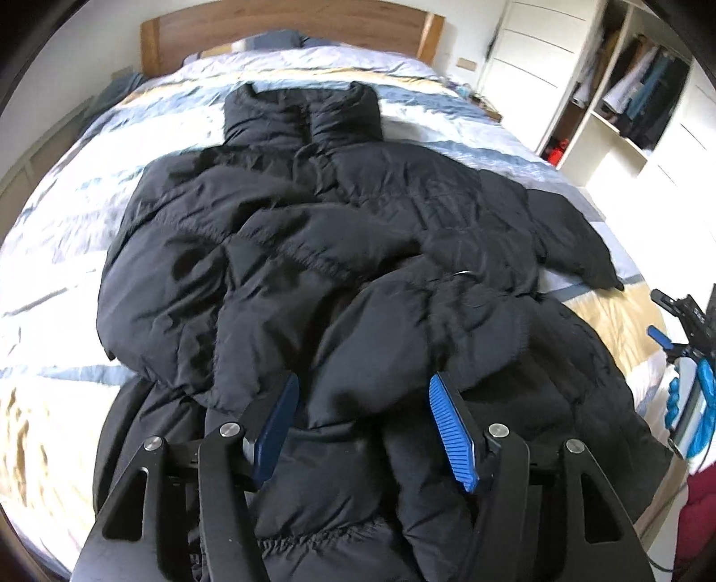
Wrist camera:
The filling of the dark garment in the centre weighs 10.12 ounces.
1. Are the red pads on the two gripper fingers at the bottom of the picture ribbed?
The pads on the gripper fingers are blue rather than red, and they do appear ribbed.
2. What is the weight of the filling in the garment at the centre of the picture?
10.12 ounces
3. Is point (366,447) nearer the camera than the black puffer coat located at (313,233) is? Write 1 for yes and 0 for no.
1
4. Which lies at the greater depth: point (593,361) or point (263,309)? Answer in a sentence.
Point (593,361) is the more distant one.
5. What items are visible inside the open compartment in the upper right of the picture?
They are clothes hanging in an open wardrobe.
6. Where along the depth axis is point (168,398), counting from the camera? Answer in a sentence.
It's 6 in away.
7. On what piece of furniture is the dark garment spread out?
A bed with a patterned cover
